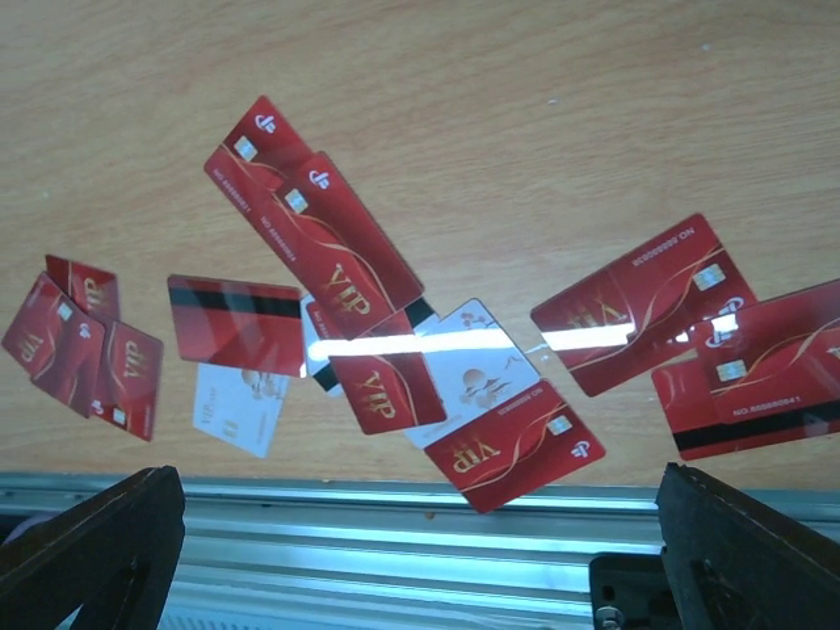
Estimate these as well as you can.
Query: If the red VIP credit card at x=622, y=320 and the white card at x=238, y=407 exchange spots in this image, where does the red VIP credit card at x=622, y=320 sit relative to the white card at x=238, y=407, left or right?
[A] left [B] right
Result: [A] left
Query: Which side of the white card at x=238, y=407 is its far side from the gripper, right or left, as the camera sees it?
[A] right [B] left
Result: [B] left
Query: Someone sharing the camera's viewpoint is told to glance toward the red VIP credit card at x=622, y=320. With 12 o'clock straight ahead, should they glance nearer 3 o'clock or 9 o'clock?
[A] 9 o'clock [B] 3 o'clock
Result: [B] 3 o'clock
